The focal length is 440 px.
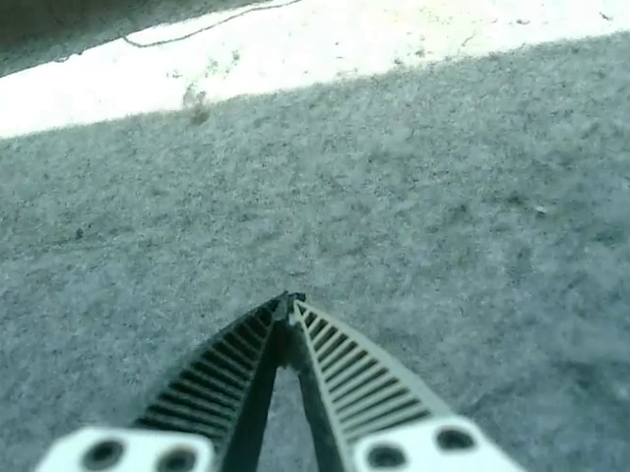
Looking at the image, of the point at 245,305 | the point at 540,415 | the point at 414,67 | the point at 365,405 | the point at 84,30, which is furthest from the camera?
the point at 84,30

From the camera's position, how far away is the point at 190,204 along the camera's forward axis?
234 mm

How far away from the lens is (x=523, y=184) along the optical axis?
20.3cm

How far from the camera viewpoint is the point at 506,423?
0.528 feet

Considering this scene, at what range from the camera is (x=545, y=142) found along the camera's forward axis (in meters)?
0.211

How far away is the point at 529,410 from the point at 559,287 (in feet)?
0.166

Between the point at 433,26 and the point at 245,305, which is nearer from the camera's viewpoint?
the point at 245,305

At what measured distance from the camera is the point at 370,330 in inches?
7.30

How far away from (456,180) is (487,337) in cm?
7.5

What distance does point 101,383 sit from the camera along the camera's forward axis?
0.648ft

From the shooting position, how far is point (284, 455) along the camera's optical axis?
0.170 m

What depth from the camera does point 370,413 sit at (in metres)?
0.080

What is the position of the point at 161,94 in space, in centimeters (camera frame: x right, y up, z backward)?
(-9.5, 8.7, -27.7)

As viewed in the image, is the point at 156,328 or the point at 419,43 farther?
the point at 419,43

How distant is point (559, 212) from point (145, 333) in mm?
192

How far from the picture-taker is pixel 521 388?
165mm

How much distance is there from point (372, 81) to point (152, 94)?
13.7cm

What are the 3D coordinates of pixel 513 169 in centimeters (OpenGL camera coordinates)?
(9.2, 3.0, -20.7)

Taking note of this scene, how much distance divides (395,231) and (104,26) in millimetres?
269

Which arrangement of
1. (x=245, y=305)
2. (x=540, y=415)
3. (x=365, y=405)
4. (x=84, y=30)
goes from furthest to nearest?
(x=84, y=30)
(x=245, y=305)
(x=540, y=415)
(x=365, y=405)

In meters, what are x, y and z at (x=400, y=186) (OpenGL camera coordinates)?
(0.041, 0.023, -0.215)

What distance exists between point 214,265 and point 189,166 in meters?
0.065
